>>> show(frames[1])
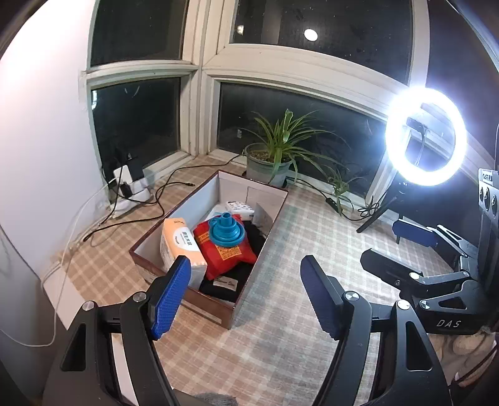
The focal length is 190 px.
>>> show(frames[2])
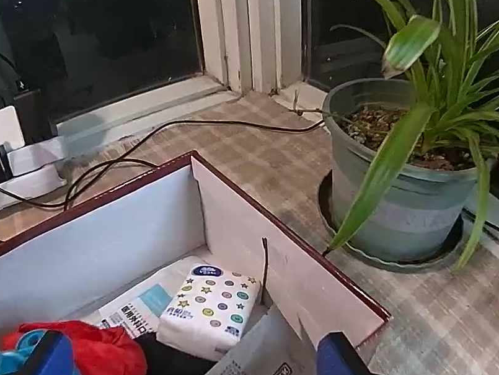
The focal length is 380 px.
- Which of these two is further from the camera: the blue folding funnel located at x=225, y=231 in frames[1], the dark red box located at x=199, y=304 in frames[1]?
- For the blue folding funnel located at x=225, y=231 in frames[1] versus the dark red box located at x=199, y=304 in frames[1], the deeper object is the blue folding funnel.
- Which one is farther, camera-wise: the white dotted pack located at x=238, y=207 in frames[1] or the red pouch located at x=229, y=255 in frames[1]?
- Of the white dotted pack located at x=238, y=207 in frames[1] and the red pouch located at x=229, y=255 in frames[1], the one with the larger depth is the white dotted pack.
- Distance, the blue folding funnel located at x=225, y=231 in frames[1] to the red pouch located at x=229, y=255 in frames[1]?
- A string stretched from the blue folding funnel located at x=225, y=231 in frames[1] to the red pouch located at x=229, y=255 in frames[1] would measure 40 mm.
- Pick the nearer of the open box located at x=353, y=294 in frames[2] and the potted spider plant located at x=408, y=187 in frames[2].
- Of the open box located at x=353, y=294 in frames[2] and the potted spider plant located at x=408, y=187 in frames[2], the one in front from the camera's view is the open box.
